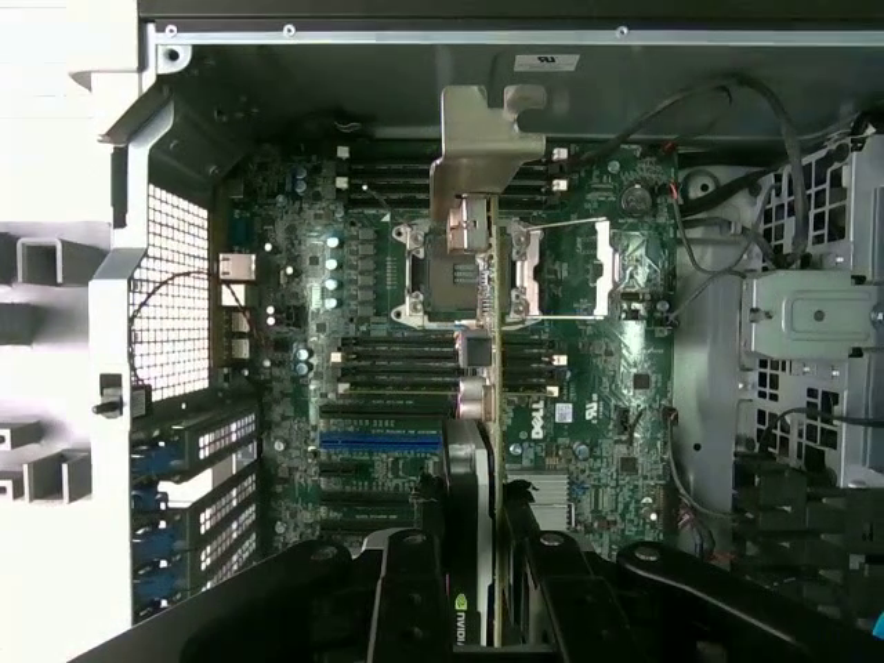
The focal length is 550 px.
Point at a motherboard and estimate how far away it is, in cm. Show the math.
Pixel: (363, 346)
Opposite edges: (224, 344), (671, 351)
Size in pixels = √((671 − 224)² + (351 − 344)²) = 447 px
Actual size ≈ 30.4 cm
Distance from the camera = focal length × actual size / size in pixels = 550 × 30.4 / 447 = 37.4 cm
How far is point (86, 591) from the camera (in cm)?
40.4
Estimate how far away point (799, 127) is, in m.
0.335
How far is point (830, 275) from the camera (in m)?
0.293
